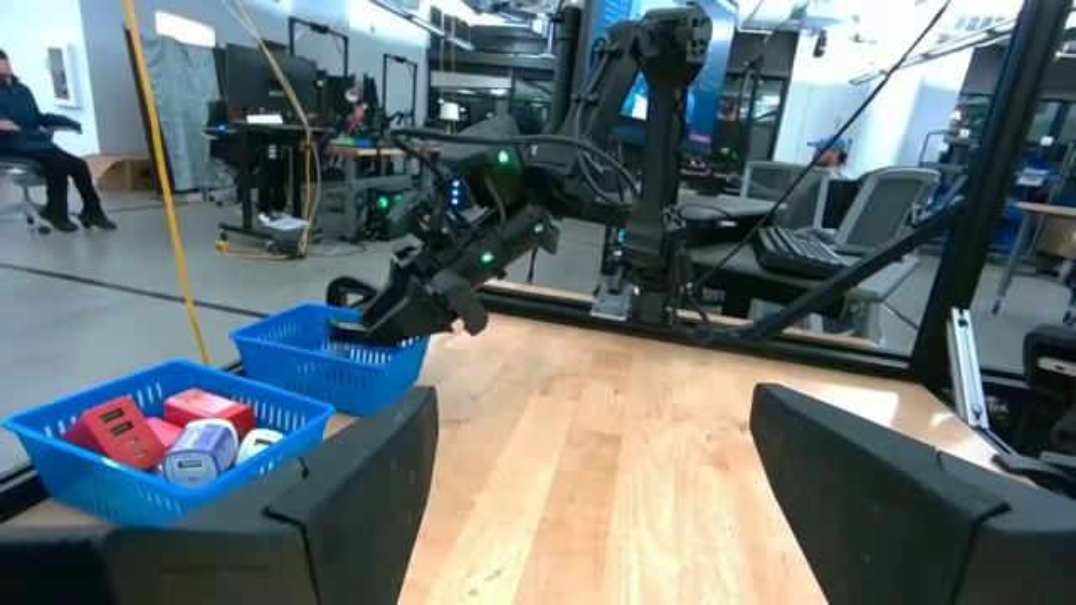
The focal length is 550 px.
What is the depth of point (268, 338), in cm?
51.1
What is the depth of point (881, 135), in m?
3.754
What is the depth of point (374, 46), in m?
4.480
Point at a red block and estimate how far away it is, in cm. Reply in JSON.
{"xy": [192, 405], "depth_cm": 36.7}
